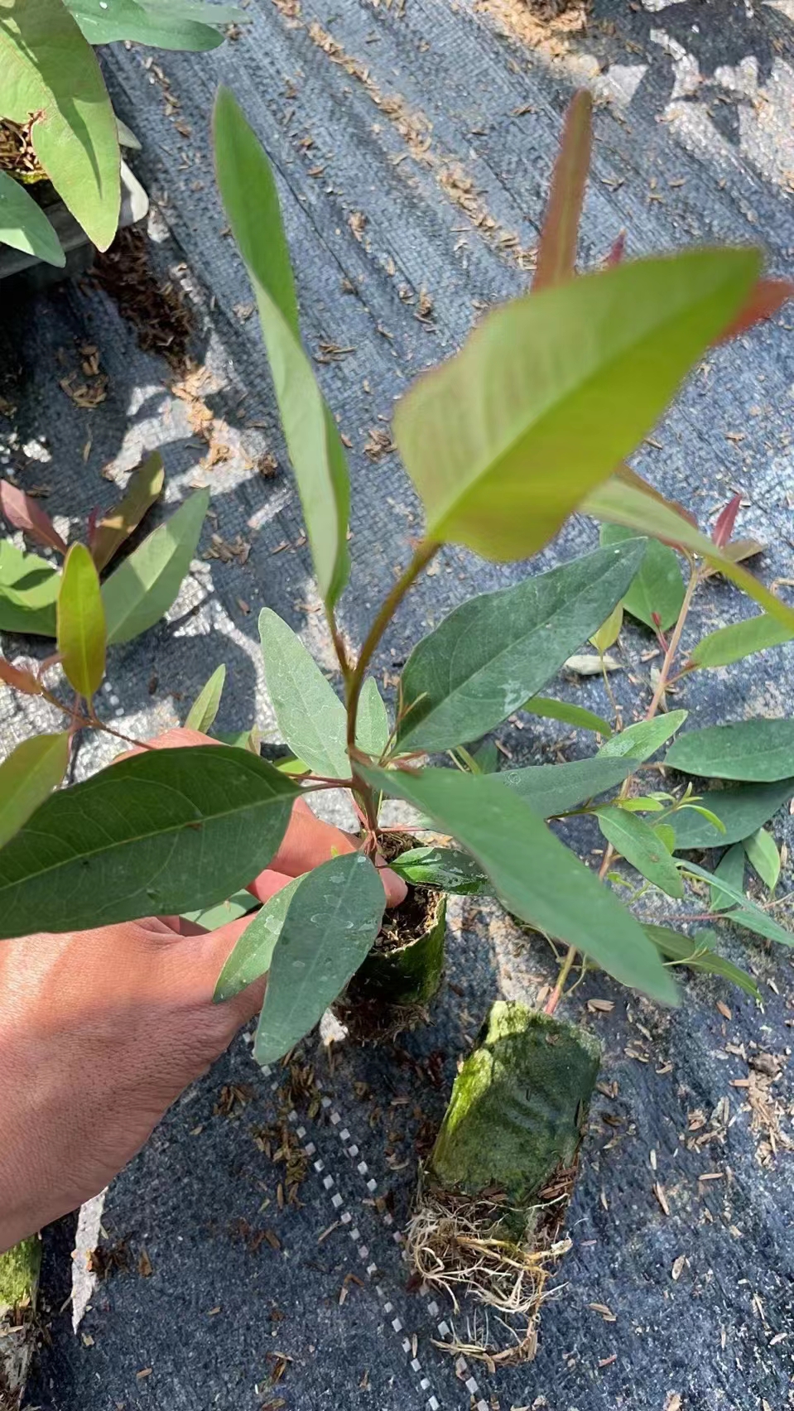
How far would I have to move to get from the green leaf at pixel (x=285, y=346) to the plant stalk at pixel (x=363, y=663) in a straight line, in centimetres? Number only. 8.2
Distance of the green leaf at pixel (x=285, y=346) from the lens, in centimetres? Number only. 21.8
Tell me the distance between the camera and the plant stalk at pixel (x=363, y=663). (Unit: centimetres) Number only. 27.4
